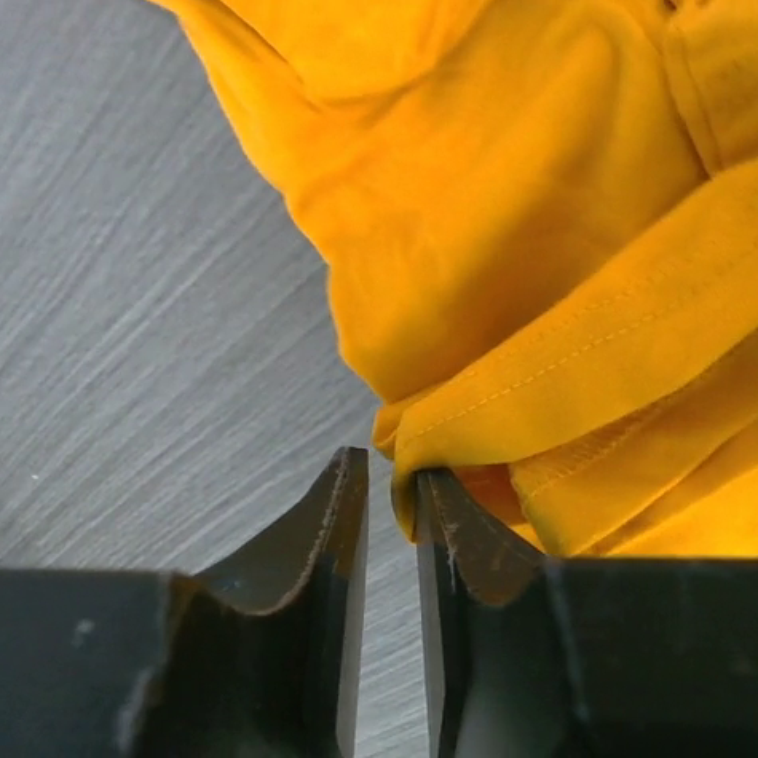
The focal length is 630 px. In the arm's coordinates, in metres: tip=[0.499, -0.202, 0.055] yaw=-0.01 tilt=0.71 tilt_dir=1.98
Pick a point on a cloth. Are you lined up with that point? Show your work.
Cloth: at (604, 219)
Where the gripper would land if lowered vertically: (383, 455)
Offset right in the picture: about 0.045 m
Offset up in the picture: about 0.054 m
Picture right, in the arm's axes = (cos(yaw), sin(yaw)) = (cos(-0.01), sin(-0.01)) = (1.000, -0.010)
Picture up, in the arm's axes = (-sin(yaw), cos(yaw)) = (0.010, 1.000)
Move = offset right * picture right + offset up * picture up = 0.045 * (1.000, -0.010) + 0.054 * (0.010, 1.000) = (0.046, 0.054) m
Target = tip + move = (0.499, -0.202) + (0.046, 0.054) = (0.545, -0.148) m
Distance to move = sqrt(0.046^2 + 0.054^2) = 0.071 m
Lined up (within 0.02 m)? 0.071 >= 0.02, so no
